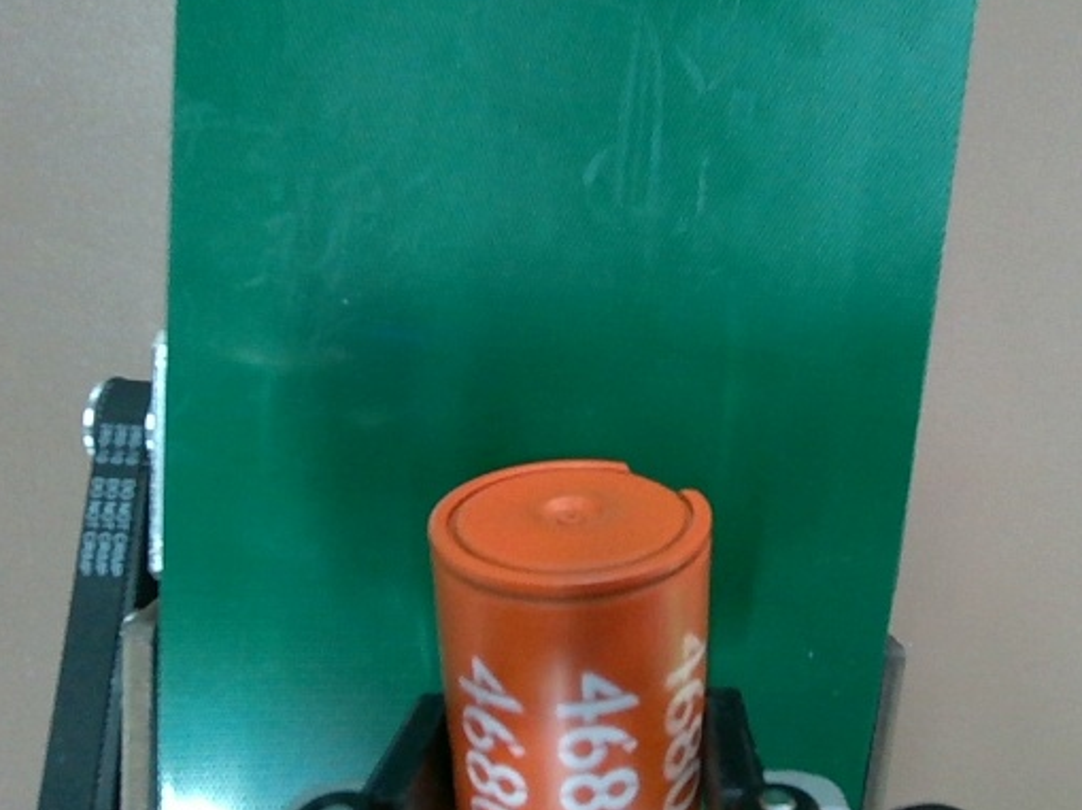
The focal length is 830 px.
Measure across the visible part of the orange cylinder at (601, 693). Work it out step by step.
True size ≈ 4.0 cm
Endpoints: (445, 693), (702, 693)
Apparent size = 702 - 445 = 257 px
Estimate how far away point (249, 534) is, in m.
0.158
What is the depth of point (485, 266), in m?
0.156
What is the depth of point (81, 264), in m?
0.210
